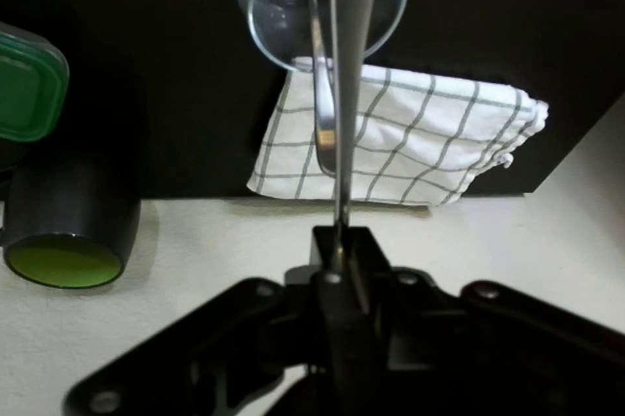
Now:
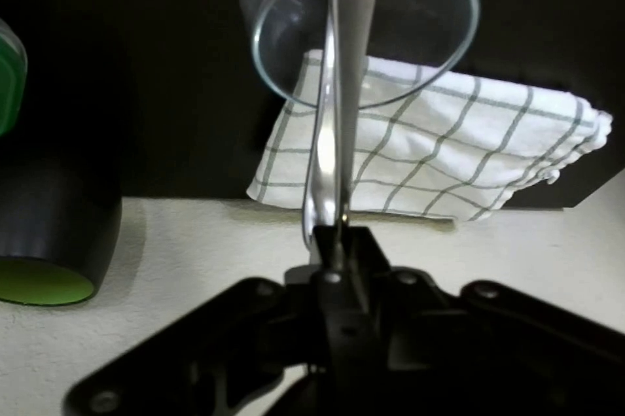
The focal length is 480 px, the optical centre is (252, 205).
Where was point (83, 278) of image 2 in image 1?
[112, 255]
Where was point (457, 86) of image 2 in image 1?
[416, 82]
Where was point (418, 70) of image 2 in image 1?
[387, 72]
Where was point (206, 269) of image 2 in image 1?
[214, 257]
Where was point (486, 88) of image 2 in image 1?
[440, 83]
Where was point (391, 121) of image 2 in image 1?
[365, 115]
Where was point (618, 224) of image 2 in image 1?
[573, 205]
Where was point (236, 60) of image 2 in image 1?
[235, 68]
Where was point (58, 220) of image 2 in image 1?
[91, 206]
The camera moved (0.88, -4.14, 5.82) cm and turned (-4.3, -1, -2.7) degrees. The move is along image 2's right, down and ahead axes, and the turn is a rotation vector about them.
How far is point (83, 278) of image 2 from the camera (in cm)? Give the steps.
In image 1: (112, 255)
Lens distortion: small
With the camera's turn undone = (112, 255) rotated by (4.3, 1, 2.7) degrees = (120, 212)
Parallax in y = 212 - 278 = -66 px
Pixels from centre = 212 - 205 = 7 px
Depth = (focal length * move down - pixels from centre * move ahead) / parallax = (480 * (-4.14) - 7 * 5.82) / (-66) = (-1987.2 - 40.74) / (-66) = -2027.94 / (-66) = 30.7 cm
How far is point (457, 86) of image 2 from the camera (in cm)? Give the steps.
In image 1: (416, 82)
Lens distortion: small
With the camera's turn undone = (416, 82) rotated by (4.3, 1, 2.7) degrees = (436, 50)
Parallax in y = 50 - 86 = -36 px
Pixels from centre = 50 - 205 = -155 px
Depth = (focal length * move down - pixels from centre * move ahead) / parallax = (480 * (-4.14) - (-155) * 5.82) / (-36) = (-1987.2 - (-902.1)) / (-36) = -1085.1 / (-36) = 30.1 cm
